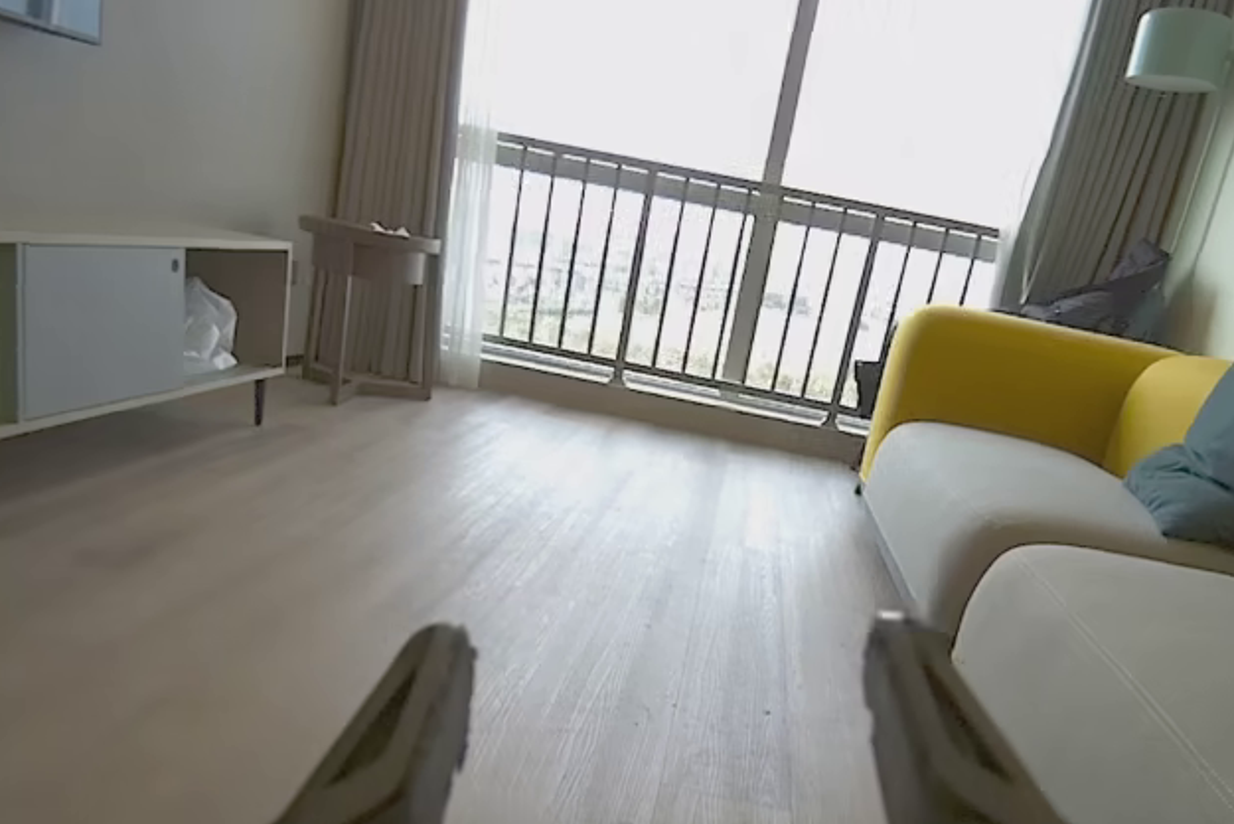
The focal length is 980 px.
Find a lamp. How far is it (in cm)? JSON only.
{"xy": [1183, 38], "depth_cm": 292.6}
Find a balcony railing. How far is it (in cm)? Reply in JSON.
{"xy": [727, 285], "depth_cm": 355.1}
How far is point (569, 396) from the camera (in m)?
3.58
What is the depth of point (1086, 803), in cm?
101.6
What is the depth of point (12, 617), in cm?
140.8
